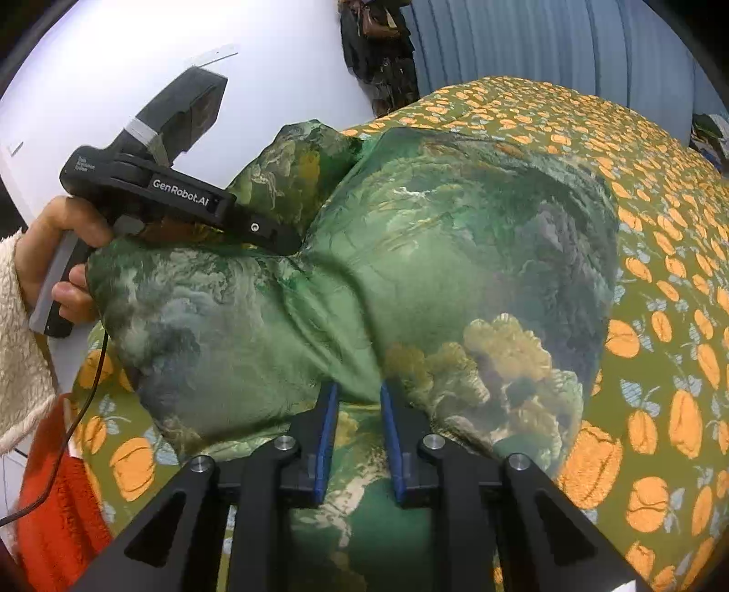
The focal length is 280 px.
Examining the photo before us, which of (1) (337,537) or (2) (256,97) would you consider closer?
(1) (337,537)

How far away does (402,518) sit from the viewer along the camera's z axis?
0.067 meters

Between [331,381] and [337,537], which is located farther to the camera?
[331,381]

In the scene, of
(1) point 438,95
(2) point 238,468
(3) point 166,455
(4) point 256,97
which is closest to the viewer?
(2) point 238,468

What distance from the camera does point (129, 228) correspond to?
0.350 feet

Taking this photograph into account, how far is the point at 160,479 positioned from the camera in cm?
13.5

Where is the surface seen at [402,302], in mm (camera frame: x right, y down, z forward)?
(17, -5, 111)

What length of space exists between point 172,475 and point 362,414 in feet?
0.498

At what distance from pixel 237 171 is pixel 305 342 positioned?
1.720 meters

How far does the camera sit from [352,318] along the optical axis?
0.389 ft

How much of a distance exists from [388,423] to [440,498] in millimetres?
34

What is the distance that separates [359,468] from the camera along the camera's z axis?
0.085 m

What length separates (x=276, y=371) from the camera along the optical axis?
0.112 meters

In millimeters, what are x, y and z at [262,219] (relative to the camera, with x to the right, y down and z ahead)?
(-59, -59, 159)

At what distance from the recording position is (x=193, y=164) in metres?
1.175

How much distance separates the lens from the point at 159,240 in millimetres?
114

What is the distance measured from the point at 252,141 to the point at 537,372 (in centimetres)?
182.4

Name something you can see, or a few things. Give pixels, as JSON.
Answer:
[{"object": "green printed silky garment", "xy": [455, 254]}, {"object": "orange-red fleecy cloth", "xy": [59, 491]}, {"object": "floral bedspread", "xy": [660, 227]}]
